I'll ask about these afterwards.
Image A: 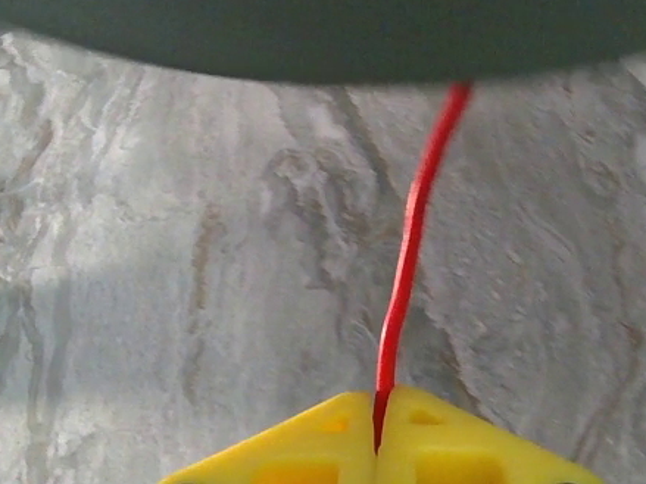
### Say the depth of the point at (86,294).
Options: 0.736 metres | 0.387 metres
0.387 metres

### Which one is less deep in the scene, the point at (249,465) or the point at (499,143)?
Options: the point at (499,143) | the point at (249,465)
the point at (249,465)

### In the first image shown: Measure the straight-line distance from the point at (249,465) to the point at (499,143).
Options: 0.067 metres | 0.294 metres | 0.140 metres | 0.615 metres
0.294 metres

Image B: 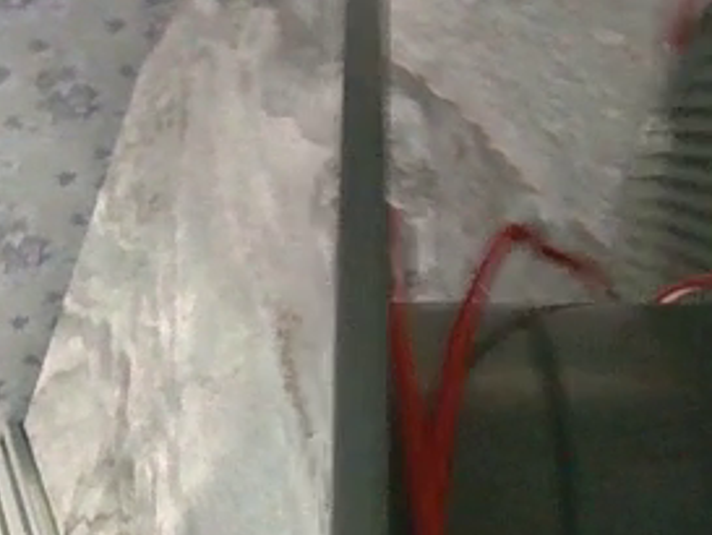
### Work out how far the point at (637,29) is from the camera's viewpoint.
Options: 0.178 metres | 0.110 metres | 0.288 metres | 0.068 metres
0.288 metres

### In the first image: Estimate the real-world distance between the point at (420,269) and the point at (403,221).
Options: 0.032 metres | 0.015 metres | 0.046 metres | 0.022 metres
0.032 metres

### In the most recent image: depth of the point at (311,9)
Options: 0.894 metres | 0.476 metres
0.476 metres

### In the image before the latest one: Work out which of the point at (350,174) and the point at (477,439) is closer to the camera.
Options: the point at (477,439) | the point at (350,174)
the point at (477,439)

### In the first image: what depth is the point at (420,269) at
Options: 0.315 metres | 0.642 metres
0.315 metres

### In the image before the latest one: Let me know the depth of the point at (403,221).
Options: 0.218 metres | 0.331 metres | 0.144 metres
0.331 metres

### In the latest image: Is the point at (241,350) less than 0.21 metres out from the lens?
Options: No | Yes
No

